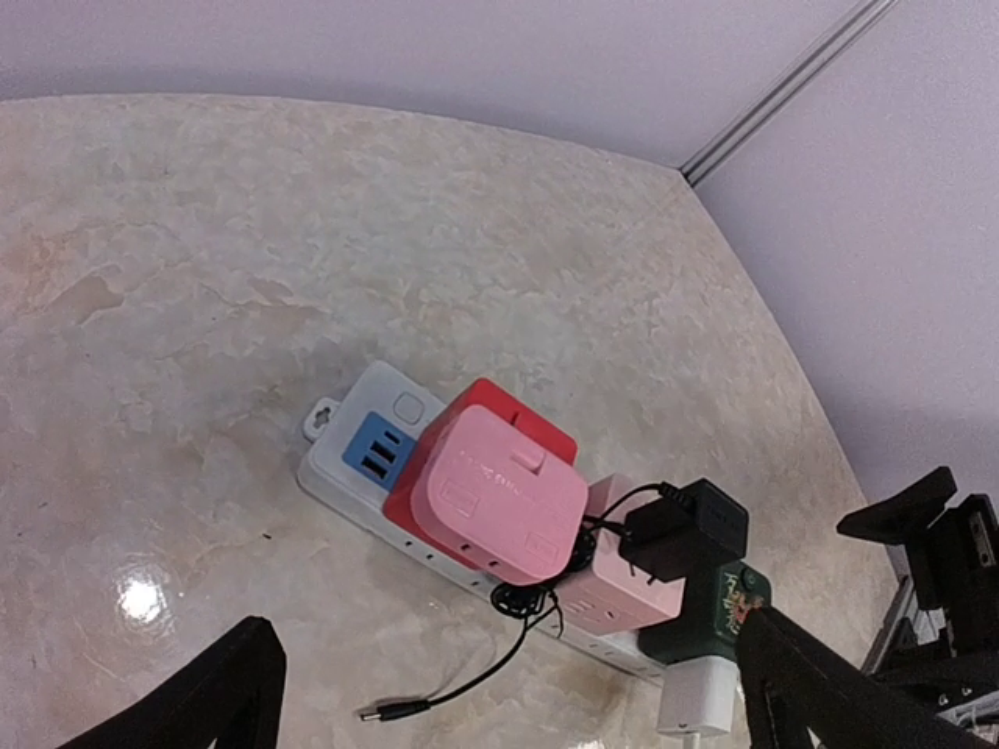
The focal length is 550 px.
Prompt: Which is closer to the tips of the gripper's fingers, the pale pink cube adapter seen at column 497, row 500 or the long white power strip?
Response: The pale pink cube adapter.

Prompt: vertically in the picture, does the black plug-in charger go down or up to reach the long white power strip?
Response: Up.

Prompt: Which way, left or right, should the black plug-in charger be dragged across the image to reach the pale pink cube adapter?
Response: Left.

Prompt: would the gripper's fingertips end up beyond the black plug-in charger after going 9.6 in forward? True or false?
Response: True.

